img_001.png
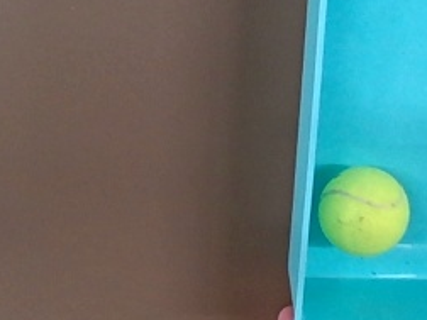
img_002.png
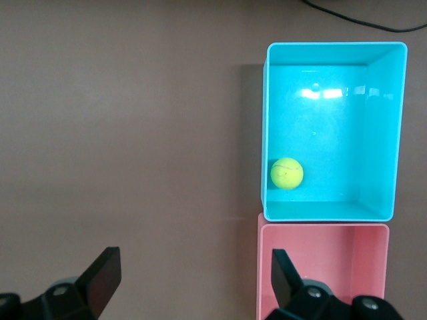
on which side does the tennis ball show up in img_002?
right
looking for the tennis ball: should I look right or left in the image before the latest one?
right
